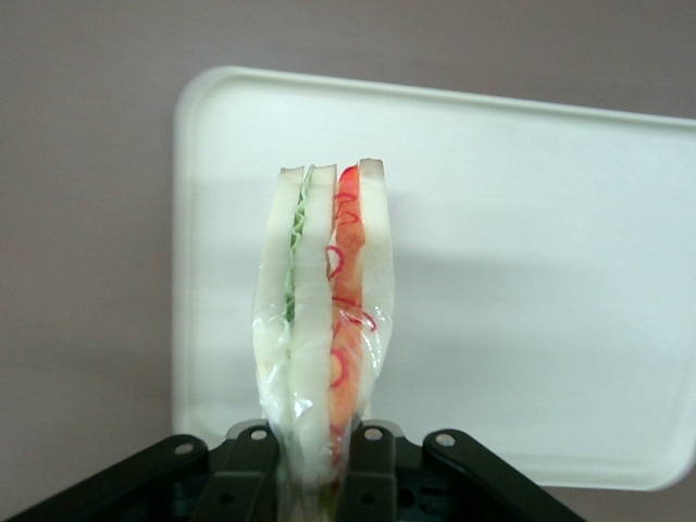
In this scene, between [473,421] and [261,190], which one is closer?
[261,190]

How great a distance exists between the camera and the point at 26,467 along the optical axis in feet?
0.991

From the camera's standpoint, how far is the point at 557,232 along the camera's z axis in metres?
0.280

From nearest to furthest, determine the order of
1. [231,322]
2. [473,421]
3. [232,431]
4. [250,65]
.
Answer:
1. [232,431]
2. [250,65]
3. [231,322]
4. [473,421]

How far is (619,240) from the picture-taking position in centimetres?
28.3

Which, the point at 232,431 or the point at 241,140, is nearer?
the point at 232,431

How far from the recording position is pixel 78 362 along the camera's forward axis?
28.7 centimetres

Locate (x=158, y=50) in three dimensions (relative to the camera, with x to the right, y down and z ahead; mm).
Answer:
(-114, -128, 248)

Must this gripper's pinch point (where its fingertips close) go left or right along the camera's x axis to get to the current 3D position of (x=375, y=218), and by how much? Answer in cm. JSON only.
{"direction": "right", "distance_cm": 2.1}

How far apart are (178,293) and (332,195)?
17.0cm

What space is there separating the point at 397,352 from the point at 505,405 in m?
0.091

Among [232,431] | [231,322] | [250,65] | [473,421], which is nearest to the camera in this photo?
[232,431]

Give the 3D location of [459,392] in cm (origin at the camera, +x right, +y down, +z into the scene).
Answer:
(7.8, 9.0, 30.1)

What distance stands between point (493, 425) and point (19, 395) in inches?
13.21

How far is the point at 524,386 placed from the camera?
30.3 centimetres

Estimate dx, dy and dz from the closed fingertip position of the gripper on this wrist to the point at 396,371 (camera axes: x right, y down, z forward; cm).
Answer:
(4.4, 2.1, 13.2)

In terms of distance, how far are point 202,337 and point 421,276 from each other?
0.502 feet

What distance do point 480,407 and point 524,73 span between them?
227 mm

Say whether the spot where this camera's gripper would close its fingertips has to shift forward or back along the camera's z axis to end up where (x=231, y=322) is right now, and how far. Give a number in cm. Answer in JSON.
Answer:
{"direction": "forward", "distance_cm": 12.1}

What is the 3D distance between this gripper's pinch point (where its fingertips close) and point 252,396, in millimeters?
150

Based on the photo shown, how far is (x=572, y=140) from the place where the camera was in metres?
0.268

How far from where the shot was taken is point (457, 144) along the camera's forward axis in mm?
265

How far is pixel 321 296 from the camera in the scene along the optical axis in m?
0.132

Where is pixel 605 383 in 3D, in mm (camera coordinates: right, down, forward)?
(185, 85, 305)

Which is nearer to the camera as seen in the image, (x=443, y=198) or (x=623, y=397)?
(x=443, y=198)

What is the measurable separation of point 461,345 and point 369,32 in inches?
8.29

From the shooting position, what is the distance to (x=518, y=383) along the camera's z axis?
30.2cm
